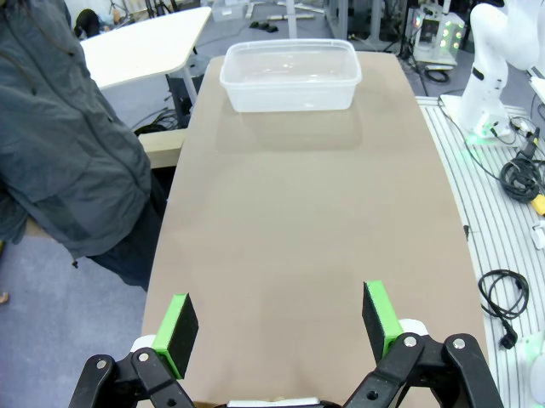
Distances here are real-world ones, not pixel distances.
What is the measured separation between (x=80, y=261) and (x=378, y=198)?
172.1cm

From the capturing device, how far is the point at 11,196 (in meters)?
0.441

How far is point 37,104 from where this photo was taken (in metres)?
0.395

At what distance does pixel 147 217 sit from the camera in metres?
0.779

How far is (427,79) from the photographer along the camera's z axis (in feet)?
7.248

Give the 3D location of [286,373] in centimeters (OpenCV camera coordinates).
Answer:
(1.8, 25.3, 42.8)

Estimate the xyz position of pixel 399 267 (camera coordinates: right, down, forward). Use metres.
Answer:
(0.218, 0.103, 0.506)

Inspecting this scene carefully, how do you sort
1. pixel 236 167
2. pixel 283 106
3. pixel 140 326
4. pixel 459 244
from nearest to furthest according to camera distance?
pixel 459 244 → pixel 236 167 → pixel 283 106 → pixel 140 326

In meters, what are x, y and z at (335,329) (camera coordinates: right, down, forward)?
(0.095, 0.192, 0.460)

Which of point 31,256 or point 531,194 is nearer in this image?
point 531,194

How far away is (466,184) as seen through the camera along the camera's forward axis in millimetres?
743

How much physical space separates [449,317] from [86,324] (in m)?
1.680

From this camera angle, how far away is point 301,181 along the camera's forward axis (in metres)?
0.620

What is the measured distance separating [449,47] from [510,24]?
2.364 m

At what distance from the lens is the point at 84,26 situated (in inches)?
117.09

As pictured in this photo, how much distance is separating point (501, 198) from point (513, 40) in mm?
437

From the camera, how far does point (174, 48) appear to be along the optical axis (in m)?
0.988

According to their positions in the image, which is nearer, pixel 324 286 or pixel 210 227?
pixel 324 286

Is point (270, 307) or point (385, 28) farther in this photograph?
point (385, 28)

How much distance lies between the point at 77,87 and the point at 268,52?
0.501 meters

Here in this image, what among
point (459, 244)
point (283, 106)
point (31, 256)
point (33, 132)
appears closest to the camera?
point (33, 132)

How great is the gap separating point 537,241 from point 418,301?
1.572ft

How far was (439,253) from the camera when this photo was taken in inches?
20.09
